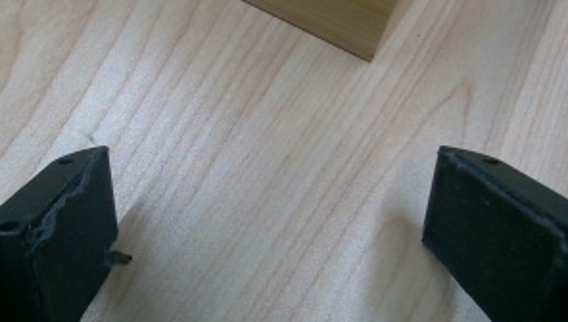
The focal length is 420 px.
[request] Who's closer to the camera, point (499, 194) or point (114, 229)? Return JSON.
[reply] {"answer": "point (499, 194)"}
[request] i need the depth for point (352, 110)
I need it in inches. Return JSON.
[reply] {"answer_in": 4.7}
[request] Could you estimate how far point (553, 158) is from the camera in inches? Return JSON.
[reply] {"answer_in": 4.7}
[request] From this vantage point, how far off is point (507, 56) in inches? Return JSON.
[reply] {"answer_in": 5.3}
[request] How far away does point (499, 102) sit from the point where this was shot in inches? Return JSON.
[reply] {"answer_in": 5.0}
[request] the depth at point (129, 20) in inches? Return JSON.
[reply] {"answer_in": 5.1}
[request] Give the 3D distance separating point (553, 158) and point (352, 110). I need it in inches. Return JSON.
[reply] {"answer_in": 2.2}
